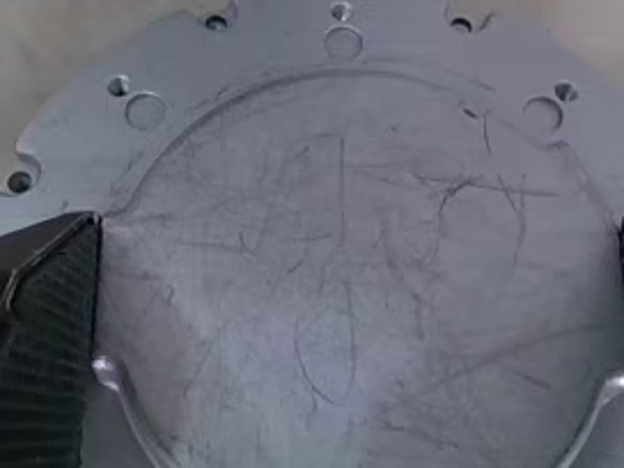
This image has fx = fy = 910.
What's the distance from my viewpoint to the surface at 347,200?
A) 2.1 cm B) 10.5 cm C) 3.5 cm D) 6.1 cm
B
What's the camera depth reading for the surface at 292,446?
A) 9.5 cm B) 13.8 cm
A
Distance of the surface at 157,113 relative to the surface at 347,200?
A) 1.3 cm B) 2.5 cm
B
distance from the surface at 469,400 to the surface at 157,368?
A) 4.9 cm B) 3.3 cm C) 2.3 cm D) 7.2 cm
B
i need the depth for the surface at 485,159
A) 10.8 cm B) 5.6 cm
A
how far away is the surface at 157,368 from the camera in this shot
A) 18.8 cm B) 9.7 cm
B
